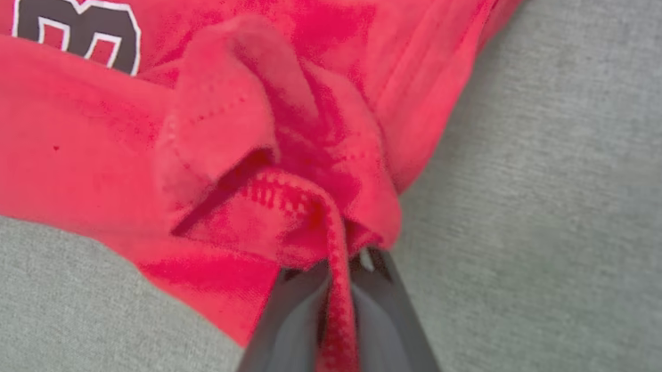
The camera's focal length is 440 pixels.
Compute the depth of the spot at pixel (27, 132) in camera coordinates.
roughly 15.9 cm
Need depth of the spot at pixel (332, 6) from the camera.
roughly 15.7 cm
Let me know the depth of the spot at pixel (85, 34).
roughly 18.4 cm
Is the spot at pixel (588, 304) at a shallower depth than the spot at pixel (23, 127)?
yes
Between the spot at pixel (519, 166) and the spot at pixel (332, 6), how far is it?
roughly 8.6 cm
